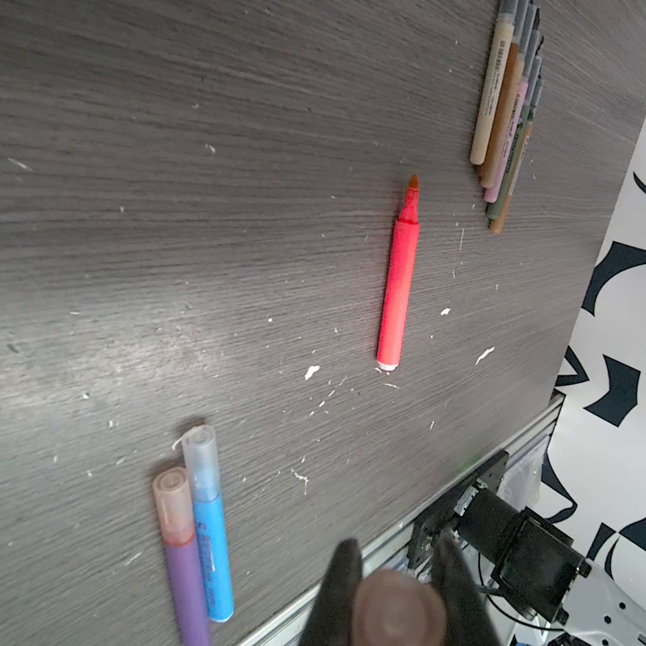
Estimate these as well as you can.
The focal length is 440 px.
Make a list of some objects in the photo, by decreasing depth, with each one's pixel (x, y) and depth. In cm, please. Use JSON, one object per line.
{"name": "red marker", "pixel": [407, 229], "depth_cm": 26.2}
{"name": "blue marker", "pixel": [201, 459], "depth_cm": 20.8}

